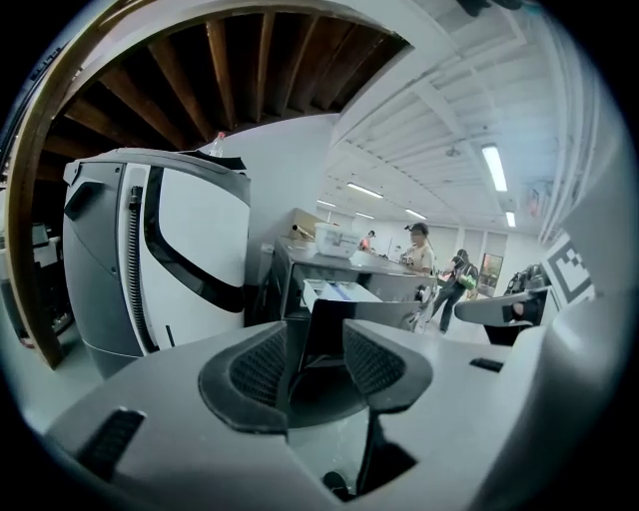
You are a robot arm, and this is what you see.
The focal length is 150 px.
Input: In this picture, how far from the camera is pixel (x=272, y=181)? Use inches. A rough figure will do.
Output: Approximately 59 inches.
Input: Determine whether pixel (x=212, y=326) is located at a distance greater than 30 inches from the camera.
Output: No.
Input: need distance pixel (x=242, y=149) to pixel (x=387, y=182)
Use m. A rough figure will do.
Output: Approximately 3.48 meters.
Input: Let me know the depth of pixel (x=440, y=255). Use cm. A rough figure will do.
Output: Approximately 504 centimeters.
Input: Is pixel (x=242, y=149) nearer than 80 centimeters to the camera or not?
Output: No.
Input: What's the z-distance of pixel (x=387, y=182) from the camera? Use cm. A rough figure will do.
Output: Approximately 347 centimeters.
